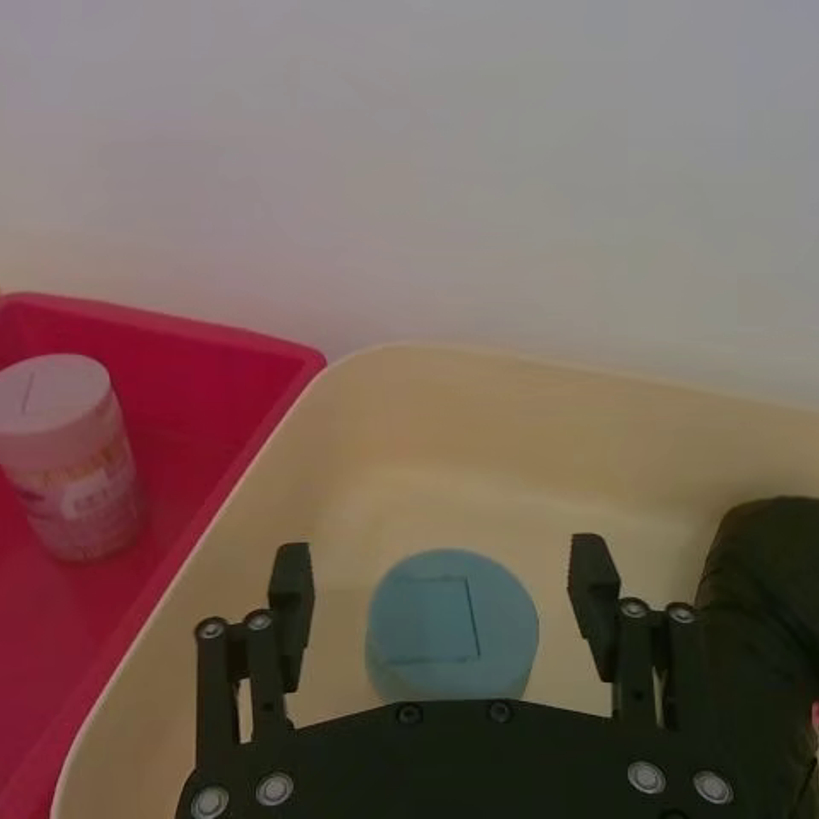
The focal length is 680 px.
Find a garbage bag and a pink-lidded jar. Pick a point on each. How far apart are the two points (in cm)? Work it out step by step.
Garbage bag: at (782, 563), depth ≈ 27.2 cm
Pink-lidded jar: at (46, 413), depth ≈ 25.0 cm
Gap in the image plane ≈ 29.4 cm
Depth gap = 27.2 − 25.0 = 2.2 cm
Total distance = √(gap in the image plane² + depth gap²) = √(29.4² + 2.2²) = 29.5 cm
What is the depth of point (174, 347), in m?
0.323
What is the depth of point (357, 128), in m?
0.323
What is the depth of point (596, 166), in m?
0.308
